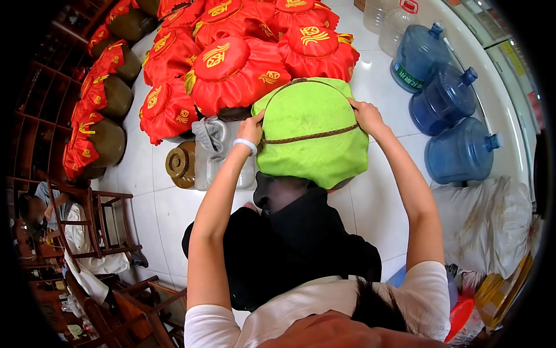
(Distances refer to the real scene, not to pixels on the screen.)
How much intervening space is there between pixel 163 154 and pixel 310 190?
1032 mm

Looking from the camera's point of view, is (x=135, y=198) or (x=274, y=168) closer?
(x=274, y=168)

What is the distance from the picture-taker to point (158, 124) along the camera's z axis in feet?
2.025

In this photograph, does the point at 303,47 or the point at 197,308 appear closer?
the point at 197,308

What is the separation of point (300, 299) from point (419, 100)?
0.925 metres

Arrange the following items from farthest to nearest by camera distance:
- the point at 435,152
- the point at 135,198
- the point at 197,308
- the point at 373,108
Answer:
the point at 135,198
the point at 435,152
the point at 373,108
the point at 197,308

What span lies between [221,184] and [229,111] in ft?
1.046

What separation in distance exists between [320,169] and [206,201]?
0.264m

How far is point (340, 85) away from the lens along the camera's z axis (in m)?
0.444

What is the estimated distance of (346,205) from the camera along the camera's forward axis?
75.9 cm

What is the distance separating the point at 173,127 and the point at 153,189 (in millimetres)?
586

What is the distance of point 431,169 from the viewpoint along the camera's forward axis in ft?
2.044

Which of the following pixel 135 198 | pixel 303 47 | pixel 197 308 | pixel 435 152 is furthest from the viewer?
pixel 135 198

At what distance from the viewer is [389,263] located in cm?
65.1

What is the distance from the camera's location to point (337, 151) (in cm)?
40.1

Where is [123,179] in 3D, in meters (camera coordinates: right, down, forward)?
(-1.245, 0.047, 1.040)

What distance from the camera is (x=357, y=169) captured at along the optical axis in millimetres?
427

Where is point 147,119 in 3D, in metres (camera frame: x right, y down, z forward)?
(-0.600, -0.249, 0.635)

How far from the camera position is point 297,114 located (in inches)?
16.67

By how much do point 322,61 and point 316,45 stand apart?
6.1 cm

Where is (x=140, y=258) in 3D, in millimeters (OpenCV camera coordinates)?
(-982, 608, 889)

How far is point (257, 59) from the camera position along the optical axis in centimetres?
47.0
